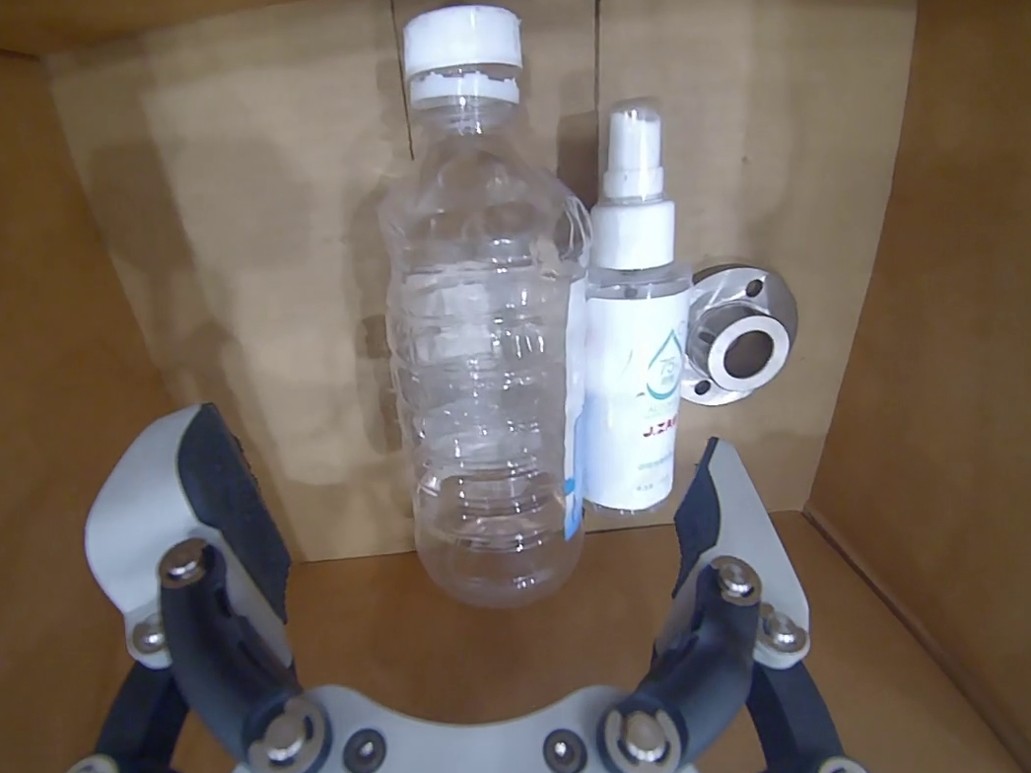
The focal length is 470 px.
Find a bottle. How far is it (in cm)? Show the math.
Pixel: (639, 290)
Endpoints: (627, 513), (649, 101)
Span in pixels = sqrt((649 - 627)**2 + (513 - 101)**2) = 413 px
Real span ~ 12.6 cm
Depth = focal length * real span / span in pixels = 470 * 12.6 / 413 = 14.3 cm
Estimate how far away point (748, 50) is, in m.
0.15
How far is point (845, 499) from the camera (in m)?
0.20
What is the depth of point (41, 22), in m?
0.11
